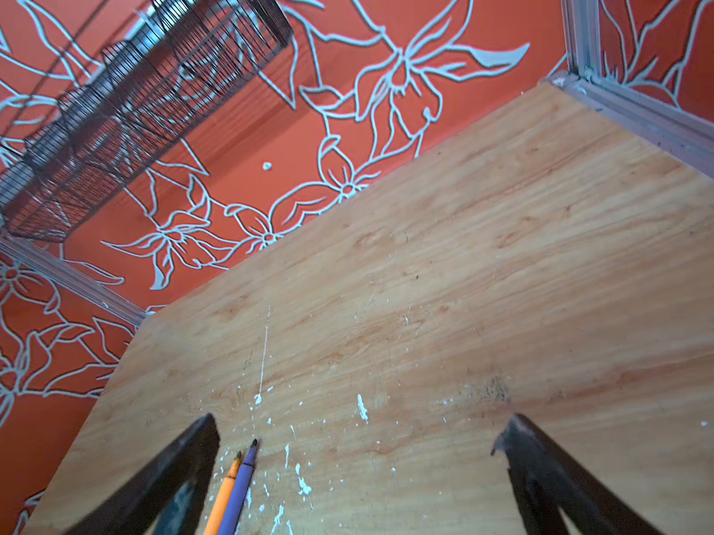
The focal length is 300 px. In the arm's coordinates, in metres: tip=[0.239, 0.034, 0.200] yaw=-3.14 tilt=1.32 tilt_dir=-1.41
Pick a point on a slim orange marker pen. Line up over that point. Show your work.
Slim orange marker pen: at (221, 502)
Where the gripper would land: (510, 517)
Gap right in the image ≈ -0.296 m
Gap up in the image ≈ 0.033 m
Image right, in the arm's axes = (cos(yaw), sin(yaw)) = (cos(-3.14), sin(-3.14)) = (-1.000, -0.002)
Image up, in the arm's axes = (-sin(yaw), cos(yaw)) = (0.002, -1.000)
Move = gap right × image right + gap up × image up = -0.296 × (-1.000, -0.002) + 0.033 × (0.002, -1.000) = (0.296, -0.032) m
New position = tip + move = (0.239, 0.034) + (0.296, -0.032) = (0.535, 0.002) m
Distance to move = √(0.296² + (-0.032)²) = 0.298 m
Lined up to begin with (within 0.02 m)? 0.298 ≥ 0.02, so no
